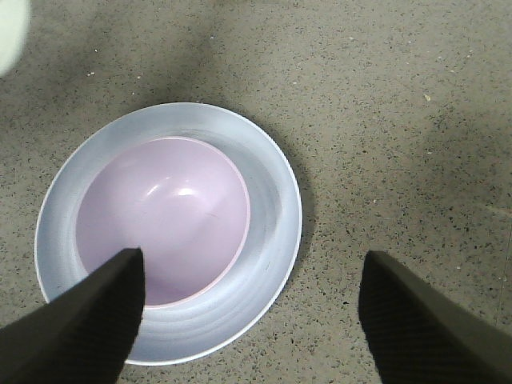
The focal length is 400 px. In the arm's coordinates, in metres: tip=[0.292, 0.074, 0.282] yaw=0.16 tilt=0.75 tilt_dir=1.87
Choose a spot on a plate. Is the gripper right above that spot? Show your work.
Plate: at (182, 332)
Spot straight below the gripper: (283, 311)
Offset right in the image ≈ -0.079 m
Offset up in the image ≈ -0.017 m
Image right, in the arm's axes = (cos(yaw), sin(yaw)) = (cos(0.16), sin(0.16)) = (0.987, 0.159)
Image up, in the arm's axes = (-sin(yaw), cos(yaw)) = (-0.159, 0.987)
Move = offset right · image right + offset up · image up = -0.079 · (0.987, 0.159) + (-0.017) · (-0.159, 0.987) = (-0.075, -0.029) m
New position = tip + move = (0.292, 0.074) + (-0.075, -0.029) = (0.217, 0.045) m
Distance to move = √((-0.075)² + (-0.029)²) = 0.080 m
Lined up (within 0.02 m)? 0.080 ≥ 0.02, so no
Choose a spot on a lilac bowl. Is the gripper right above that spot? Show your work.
Lilac bowl: at (170, 198)
Spot straight below the gripper: (283, 311)
Offset right in the image ≈ -0.101 m
Offset up in the image ≈ 0.095 m
Image right, in the arm's axes = (cos(yaw), sin(yaw)) = (cos(0.16), sin(0.16)) = (0.987, 0.159)
Image up, in the arm's axes = (-sin(yaw), cos(yaw)) = (-0.159, 0.987)
Move = offset right · image right + offset up · image up = -0.101 · (0.987, 0.159) + 0.095 · (-0.159, 0.987) = (-0.115, 0.078) m
New position = tip + move = (0.292, 0.074) + (-0.115, 0.078) = (0.177, 0.152) m
Distance to move = √((-0.115)² + 0.078²) = 0.139 m
Lined up (within 0.02 m)? 0.139 ≥ 0.02, so no
